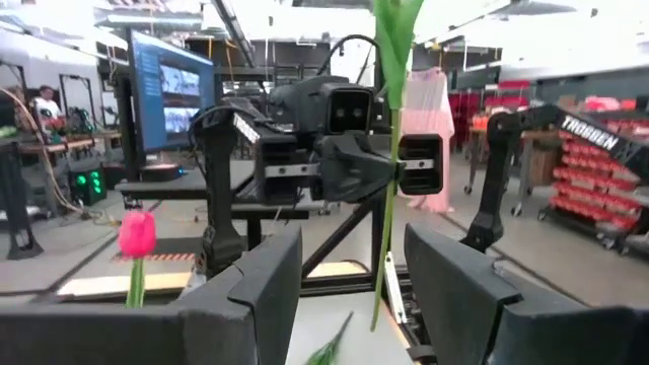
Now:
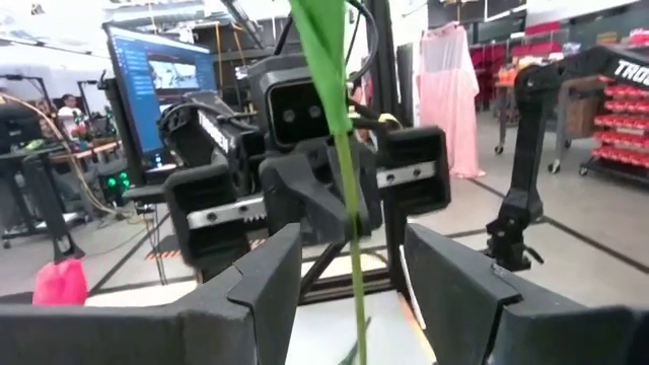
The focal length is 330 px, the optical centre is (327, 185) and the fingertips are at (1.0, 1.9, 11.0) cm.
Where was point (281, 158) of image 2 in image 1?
[336, 136]
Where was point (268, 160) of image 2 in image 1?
[326, 137]
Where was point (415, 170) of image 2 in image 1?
[420, 162]
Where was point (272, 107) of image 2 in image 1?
[331, 105]
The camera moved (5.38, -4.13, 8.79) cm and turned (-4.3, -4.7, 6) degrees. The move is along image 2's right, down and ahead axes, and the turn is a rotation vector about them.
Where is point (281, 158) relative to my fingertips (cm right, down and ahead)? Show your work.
Same point in image 1: (336, 136)
Lens distortion: small
With the camera's turn undone = (336, 136) rotated by (4.3, 4.7, -6) degrees = (357, 108)
Shift in x = 357 - 281 = 76 px
Pixels from centre = 357 - 327 = 30 px
Depth = (focal length · move right - pixels from centre · move ahead) / shift = (330 · 5.38 - 30 · 8.79) / 76 = (1775.4 - 263.7) / 76 = 1511.7 / 76 = 19.9 cm
Right of the camera = (x - centre x) · depth / focal length = (281 - 327) · 19.9 / 330 = -2.8 cm
Down from the camera = (y - centre y) · depth / focal length = (158 - 185) · 19.9 / 330 = -1.6 cm
Offset = (right, down, depth) - fingertips = (-2.8, -1.6, 19.9) - (1.0, 1.9, 11.0) = (-3.8, -3.5, 8.9) cm
Between the fingers? no
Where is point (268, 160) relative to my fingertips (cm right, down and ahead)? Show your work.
Same point in image 1: (326, 137)
Lens distortion: small
With the camera's turn undone = (326, 137) rotated by (4.3, 4.7, -6) degrees = (347, 110)
Shift in x = 347 - 268 = 79 px
Pixels from centre = 347 - 327 = 20 px
Depth = (focal length · move right - pixels from centre · move ahead) / shift = (330 · 5.38 - 20 · 8.79) / 79 = (1775.4 - 175.8) / 79 = 1599.6 / 79 = 20.2 cm
Right of the camera = (x - centre x) · depth / focal length = (268 - 327) · 20.2 / 330 = -3.6 cm
Down from the camera = (y - centre y) · depth / focal length = (160 - 185) · 20.2 / 330 = -1.5 cm
Offset = (right, down, depth) - fingertips = (-3.6, -1.5, 20.2) - (1.0, 1.9, 11.0) = (-4.6, -3.4, 9.2) cm
Between the fingers? no
